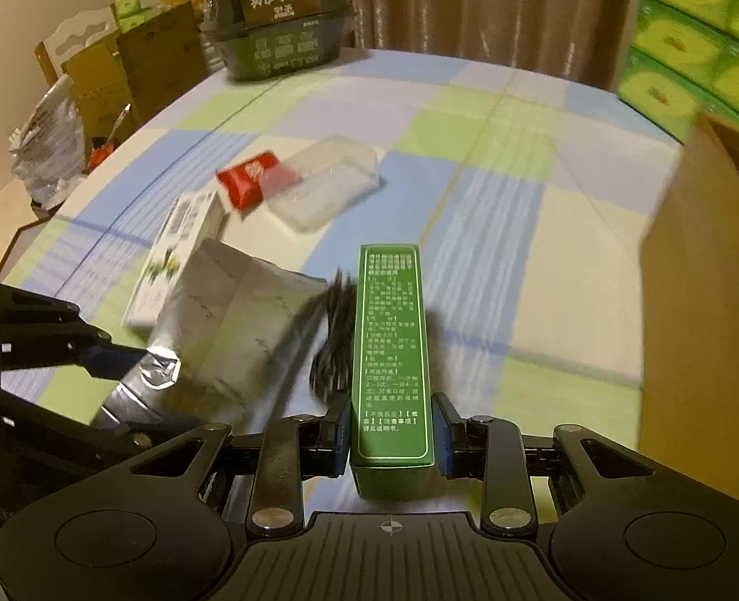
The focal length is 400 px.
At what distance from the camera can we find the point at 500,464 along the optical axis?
0.239 ft

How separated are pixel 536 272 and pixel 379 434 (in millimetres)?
182

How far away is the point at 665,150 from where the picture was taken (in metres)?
0.340

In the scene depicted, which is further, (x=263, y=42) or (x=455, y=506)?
(x=263, y=42)

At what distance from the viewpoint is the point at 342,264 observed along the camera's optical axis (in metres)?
0.265

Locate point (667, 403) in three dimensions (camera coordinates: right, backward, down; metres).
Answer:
(0.138, -0.147, 0.048)

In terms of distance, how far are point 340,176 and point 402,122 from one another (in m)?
0.110

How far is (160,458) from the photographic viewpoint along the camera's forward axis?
0.072 metres

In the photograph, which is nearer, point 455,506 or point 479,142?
point 455,506

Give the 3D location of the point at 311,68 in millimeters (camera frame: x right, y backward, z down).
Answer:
(-84, -489, -318)

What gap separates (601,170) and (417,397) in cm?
31.7

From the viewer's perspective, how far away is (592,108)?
395 mm

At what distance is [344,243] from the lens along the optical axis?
27.8 cm

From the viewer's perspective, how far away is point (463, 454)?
3.67 inches

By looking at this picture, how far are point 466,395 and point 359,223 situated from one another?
147mm

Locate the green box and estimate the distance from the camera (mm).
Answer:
(391,342), 131 mm

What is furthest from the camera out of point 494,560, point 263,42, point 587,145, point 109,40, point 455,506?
point 109,40

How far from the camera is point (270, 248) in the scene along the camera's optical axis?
0.282 metres
